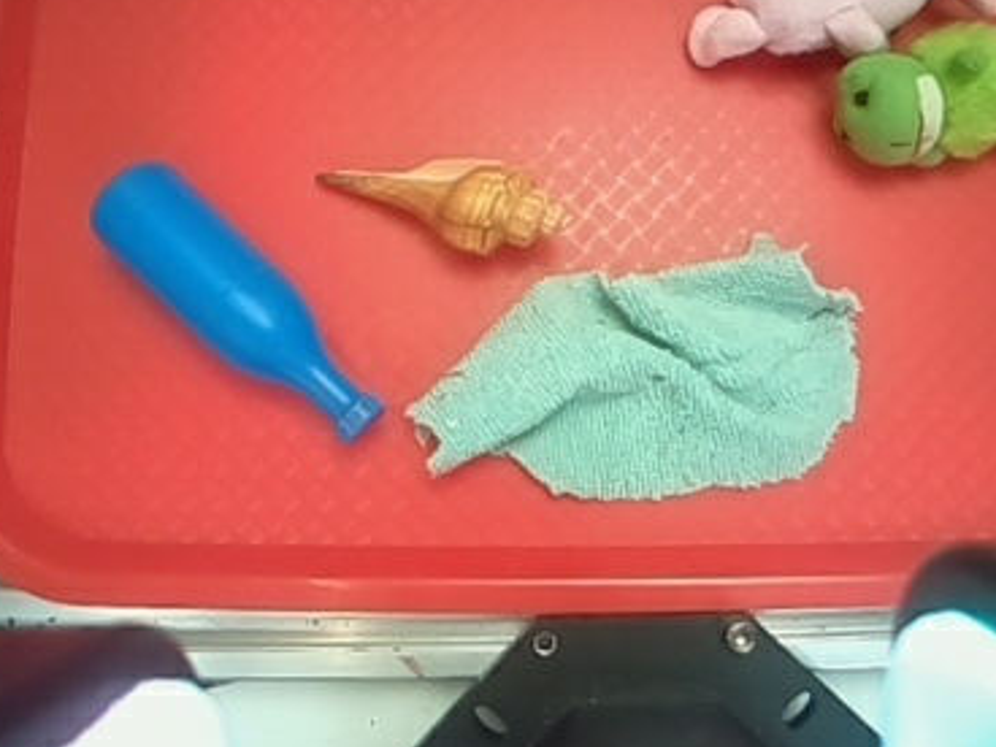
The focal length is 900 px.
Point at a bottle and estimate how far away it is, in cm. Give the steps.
Pixel: (155, 223)
Endpoints: (111, 182), (369, 426)
Apparent size = sqrt((369 - 111)^2 + (426 - 182)^2) = 355 px
True size: about 11.4 cm
Distance = focal length * true size / apparent size = 900 * 11.4 / 355 = 28.9 cm
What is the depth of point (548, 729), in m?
0.26
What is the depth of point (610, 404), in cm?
28.6
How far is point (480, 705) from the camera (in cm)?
26.9
